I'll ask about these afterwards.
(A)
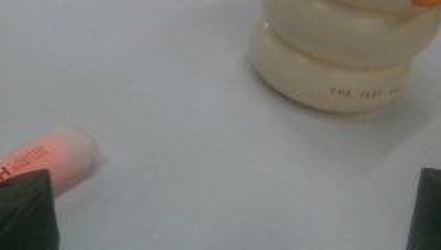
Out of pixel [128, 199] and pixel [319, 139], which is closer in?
pixel [128, 199]
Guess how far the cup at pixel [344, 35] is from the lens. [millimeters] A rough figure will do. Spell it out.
two hundred six millimetres
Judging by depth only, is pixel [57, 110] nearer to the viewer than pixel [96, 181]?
no
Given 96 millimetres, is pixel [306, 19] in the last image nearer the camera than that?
no
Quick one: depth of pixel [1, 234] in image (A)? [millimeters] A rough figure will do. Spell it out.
sixty-four millimetres
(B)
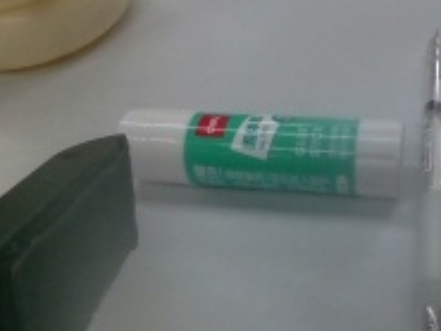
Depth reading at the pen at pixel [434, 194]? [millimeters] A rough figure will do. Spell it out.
one hundred sixty millimetres
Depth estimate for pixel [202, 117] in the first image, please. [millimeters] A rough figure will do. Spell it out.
two hundred twenty-three millimetres
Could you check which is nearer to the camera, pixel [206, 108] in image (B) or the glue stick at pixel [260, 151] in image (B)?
the glue stick at pixel [260, 151] in image (B)
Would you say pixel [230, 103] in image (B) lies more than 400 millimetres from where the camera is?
no
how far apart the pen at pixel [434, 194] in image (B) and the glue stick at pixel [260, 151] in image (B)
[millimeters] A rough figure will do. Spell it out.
fifty-eight millimetres
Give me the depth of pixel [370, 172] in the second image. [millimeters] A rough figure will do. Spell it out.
one hundred fifty-six millimetres
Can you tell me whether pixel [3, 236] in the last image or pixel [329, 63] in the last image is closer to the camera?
pixel [3, 236] in the last image
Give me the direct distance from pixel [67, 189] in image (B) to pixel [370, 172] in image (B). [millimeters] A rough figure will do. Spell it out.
one hundred two millimetres
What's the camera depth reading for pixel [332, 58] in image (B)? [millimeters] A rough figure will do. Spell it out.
two hundred twenty-four millimetres
